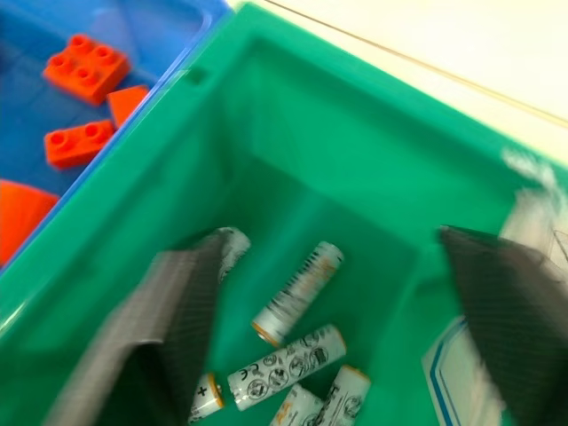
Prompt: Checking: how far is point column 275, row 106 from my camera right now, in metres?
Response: 0.147 metres

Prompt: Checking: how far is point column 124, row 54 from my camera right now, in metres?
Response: 0.201 metres

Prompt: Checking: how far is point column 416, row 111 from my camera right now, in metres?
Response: 0.111 metres

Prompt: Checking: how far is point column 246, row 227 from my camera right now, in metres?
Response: 0.189 metres

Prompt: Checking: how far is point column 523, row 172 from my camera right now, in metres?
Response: 0.108 metres

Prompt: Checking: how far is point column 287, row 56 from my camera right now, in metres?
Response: 0.118 metres

